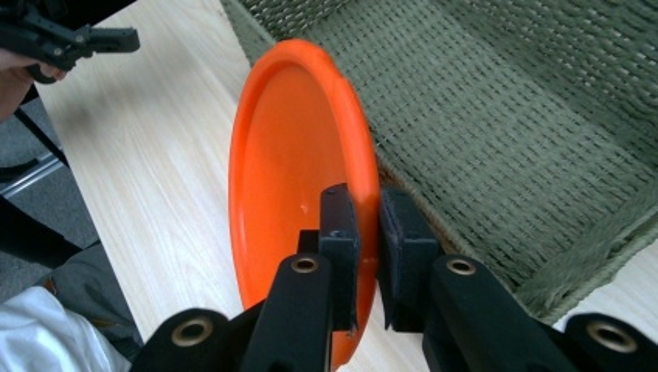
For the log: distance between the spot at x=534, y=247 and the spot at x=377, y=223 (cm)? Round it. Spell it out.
Twenty-seven centimetres.
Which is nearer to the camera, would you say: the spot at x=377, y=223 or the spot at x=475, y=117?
The spot at x=377, y=223.
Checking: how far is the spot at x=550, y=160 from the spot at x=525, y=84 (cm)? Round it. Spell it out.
Nine centimetres.
